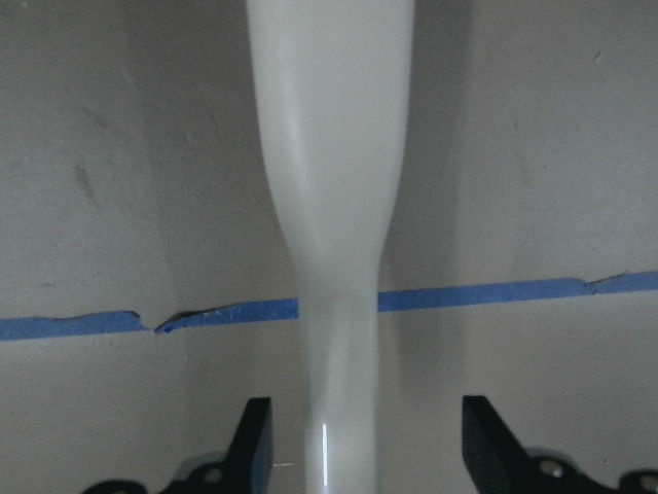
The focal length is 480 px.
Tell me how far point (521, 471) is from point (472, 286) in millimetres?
106

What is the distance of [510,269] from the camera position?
0.205 metres

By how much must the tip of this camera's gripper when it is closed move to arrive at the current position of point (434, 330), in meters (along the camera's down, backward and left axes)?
(-0.021, -0.054, -0.034)

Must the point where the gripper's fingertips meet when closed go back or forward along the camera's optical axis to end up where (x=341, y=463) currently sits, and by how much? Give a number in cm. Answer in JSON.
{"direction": "back", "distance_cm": 2.6}

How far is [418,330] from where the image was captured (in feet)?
0.696

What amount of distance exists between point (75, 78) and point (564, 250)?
7.81 inches

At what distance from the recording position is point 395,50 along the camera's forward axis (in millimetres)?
116

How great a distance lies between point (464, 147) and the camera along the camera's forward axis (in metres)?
0.180

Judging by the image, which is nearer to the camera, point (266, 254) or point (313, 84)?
point (313, 84)

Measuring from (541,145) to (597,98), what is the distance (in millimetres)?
26

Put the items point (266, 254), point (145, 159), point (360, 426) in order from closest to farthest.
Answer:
point (360, 426), point (145, 159), point (266, 254)

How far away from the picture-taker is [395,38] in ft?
0.380

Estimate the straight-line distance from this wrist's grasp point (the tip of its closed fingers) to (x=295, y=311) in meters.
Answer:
0.059

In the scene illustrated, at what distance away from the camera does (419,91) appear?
16.8 centimetres

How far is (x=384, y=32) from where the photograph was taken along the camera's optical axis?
114mm

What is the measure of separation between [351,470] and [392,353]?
0.280 feet

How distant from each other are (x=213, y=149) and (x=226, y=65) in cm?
2.9

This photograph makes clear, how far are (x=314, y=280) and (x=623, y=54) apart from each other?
14.2 cm

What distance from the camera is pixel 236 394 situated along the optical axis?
0.215 meters

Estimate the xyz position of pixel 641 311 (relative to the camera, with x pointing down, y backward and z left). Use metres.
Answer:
(0.032, -0.225, -0.145)

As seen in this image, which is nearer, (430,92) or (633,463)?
(430,92)

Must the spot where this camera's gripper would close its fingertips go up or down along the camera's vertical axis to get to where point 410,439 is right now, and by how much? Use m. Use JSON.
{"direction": "down", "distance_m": 0.039}

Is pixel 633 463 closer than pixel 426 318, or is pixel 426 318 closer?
pixel 426 318

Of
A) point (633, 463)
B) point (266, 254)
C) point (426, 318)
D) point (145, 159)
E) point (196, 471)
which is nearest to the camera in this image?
point (196, 471)

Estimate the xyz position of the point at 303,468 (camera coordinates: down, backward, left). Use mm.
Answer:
(52, -110, 7)

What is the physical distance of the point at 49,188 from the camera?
16.7cm

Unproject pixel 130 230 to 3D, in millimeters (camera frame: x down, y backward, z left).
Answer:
(-5, -177, 76)
